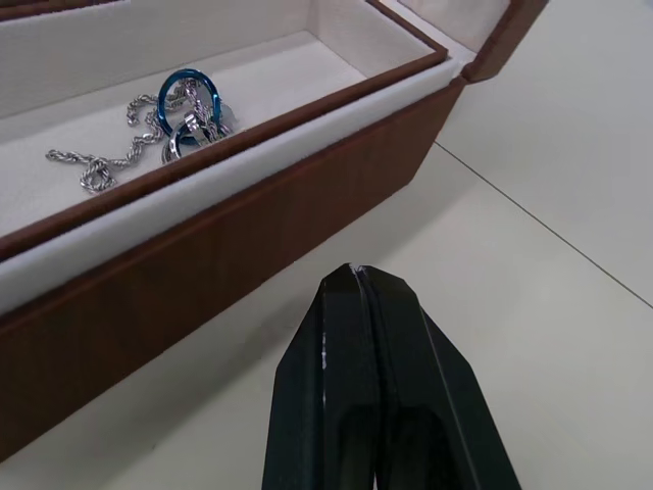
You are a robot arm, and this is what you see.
(1) quick check: the surface at 384,317 or the surface at 399,249 closer to cam? Reply in plain English.
Solution: Looking at the surface at 384,317 and the surface at 399,249, what sits nearer the lens is the surface at 384,317.
(2) Is the surface at 158,134 farther from the camera than the surface at 249,157, or is it the other way around? Reply in plain English.
Solution: Comparing how far the surface at 158,134 and the surface at 249,157 are from the camera, the farther is the surface at 158,134.
(3) Is the surface at 148,119 more remote from the camera than the surface at 148,219? Return a boolean.
Solution: True
(4) Estimate the true distance between the surface at 399,249 and the surface at 249,157. Reply in plain English.
Solution: Measured point to point, the surface at 399,249 and the surface at 249,157 are 8.3 cm apart.
